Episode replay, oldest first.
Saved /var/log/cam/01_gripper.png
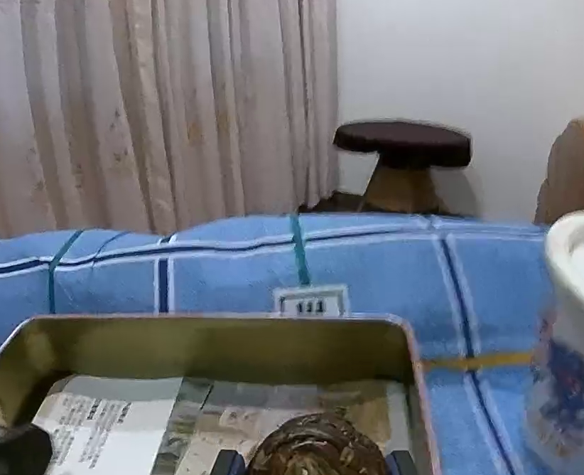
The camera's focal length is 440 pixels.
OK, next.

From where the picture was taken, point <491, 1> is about 1.81 m away.
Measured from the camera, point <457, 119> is 2.15 m away.
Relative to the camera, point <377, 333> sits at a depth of 0.19 m.
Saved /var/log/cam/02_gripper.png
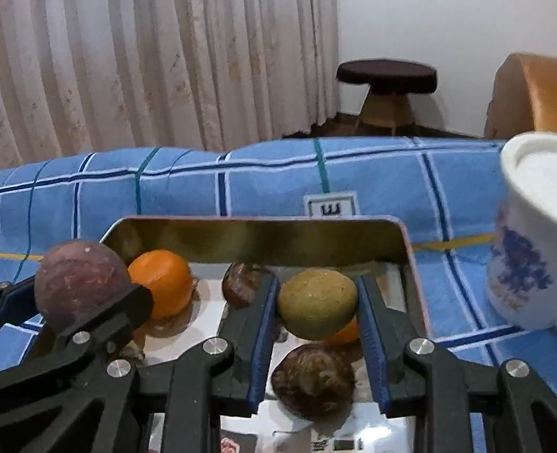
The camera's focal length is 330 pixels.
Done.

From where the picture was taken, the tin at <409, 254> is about 0.16 m away.
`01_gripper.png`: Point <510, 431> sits 0.18 m from the camera.
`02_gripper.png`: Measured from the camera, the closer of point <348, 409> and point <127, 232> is point <348, 409>.
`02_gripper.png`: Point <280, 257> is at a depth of 0.22 m.
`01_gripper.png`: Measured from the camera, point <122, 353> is 0.21 m away.
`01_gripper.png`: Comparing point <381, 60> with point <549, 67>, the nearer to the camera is point <549, 67>.
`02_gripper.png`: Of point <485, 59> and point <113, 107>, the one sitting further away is point <485, 59>.
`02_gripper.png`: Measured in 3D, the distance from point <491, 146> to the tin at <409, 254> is 0.15 m.
